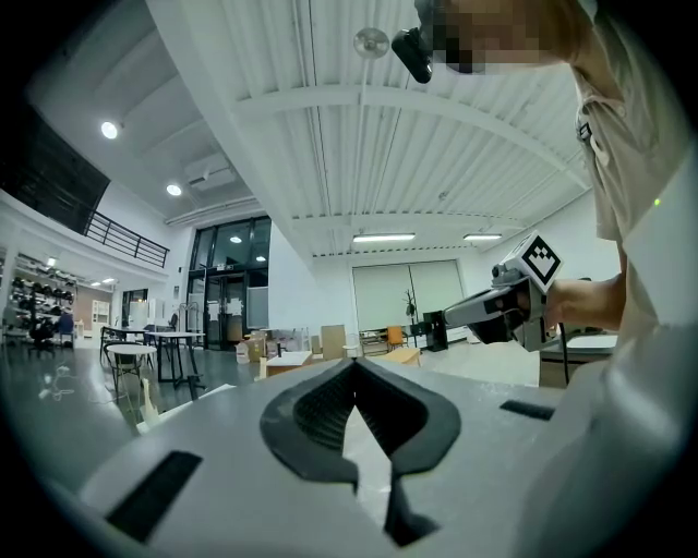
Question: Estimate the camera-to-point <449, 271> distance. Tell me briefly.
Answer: Its depth is about 497 cm.

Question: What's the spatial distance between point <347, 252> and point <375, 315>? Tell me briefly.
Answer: Roughly 197 cm.

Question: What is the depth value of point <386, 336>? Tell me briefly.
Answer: I'd say 438 cm.

